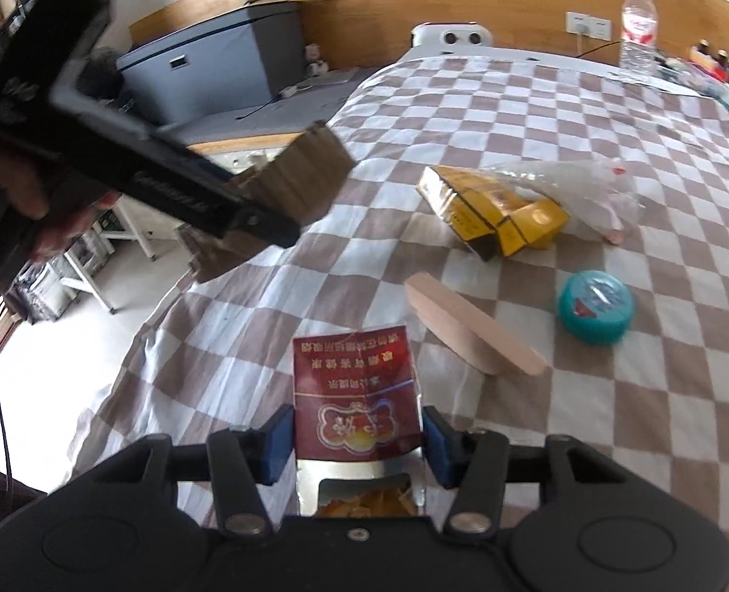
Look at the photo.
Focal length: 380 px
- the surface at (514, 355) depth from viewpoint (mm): 170
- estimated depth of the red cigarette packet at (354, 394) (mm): 126
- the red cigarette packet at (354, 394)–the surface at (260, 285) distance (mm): 160
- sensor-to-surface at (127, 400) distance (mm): 210
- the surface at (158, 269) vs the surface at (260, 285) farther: surface at (158, 269)
